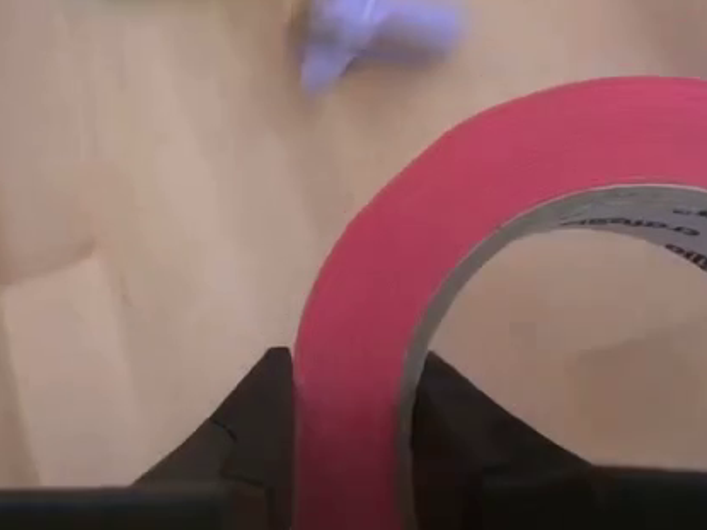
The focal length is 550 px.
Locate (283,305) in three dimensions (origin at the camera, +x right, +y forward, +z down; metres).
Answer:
(-0.026, 0.199, 0.015)

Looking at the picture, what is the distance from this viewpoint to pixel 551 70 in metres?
0.21

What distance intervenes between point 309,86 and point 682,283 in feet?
0.48

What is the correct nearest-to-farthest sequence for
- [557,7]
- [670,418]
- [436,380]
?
[436,380] → [670,418] → [557,7]

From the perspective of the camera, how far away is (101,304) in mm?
199

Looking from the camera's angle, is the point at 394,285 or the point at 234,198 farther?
the point at 234,198

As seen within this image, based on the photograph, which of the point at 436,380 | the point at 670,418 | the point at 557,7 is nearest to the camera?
the point at 436,380

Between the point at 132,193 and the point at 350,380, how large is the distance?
0.15 m

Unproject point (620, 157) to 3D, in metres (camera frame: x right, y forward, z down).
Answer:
(0.048, 0.106, -0.019)

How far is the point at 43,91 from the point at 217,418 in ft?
0.64

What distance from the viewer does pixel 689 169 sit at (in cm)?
10.7

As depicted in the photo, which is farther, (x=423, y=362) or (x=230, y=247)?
(x=230, y=247)

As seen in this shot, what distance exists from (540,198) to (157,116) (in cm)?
15.8

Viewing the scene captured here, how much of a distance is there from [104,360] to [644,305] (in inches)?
7.53

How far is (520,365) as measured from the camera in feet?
0.64

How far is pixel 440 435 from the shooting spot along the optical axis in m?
0.07

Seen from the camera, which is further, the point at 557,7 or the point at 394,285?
the point at 557,7

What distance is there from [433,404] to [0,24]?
9.47 inches

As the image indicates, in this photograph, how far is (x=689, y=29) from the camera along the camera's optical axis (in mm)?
214

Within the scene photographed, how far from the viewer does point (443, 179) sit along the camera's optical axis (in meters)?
0.11

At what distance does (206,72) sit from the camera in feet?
0.70

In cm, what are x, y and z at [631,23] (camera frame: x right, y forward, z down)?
(10.0, 21.5, -8.8)

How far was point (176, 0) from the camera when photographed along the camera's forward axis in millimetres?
217
